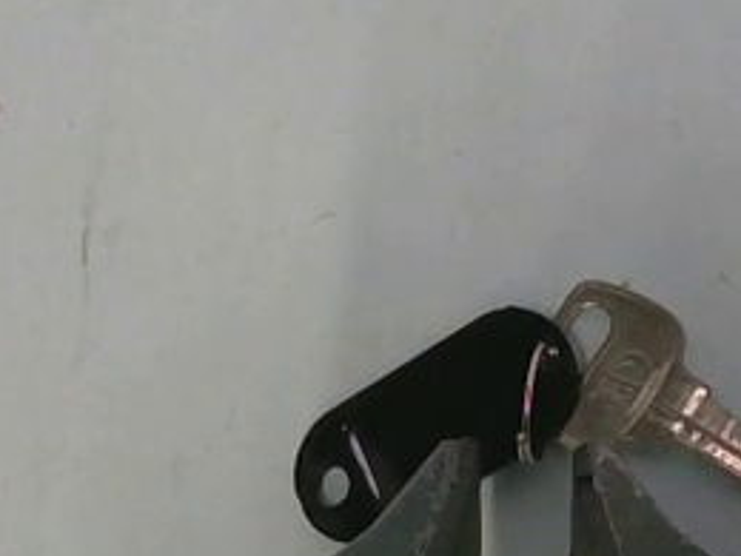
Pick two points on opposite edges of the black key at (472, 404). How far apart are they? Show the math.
Physical size ~ 4.8 cm
Edge pixels: (298, 492), (573, 354)
Size in pixels = sqrt((573 - 298)**2 + (492 - 354)**2) = 308 px
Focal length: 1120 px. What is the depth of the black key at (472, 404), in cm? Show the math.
Distance from the camera = focal length * physical size / size in pixels = 1120 * 4.8 / 308 = 17.5 cm
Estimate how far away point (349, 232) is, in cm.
18.3
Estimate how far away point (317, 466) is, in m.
0.174
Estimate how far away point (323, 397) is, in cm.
17.8
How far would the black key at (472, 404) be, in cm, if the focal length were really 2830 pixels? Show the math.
Distance from the camera = focal length * physical size / size in pixels = 2830 * 4.8 / 308 = 44.1 cm
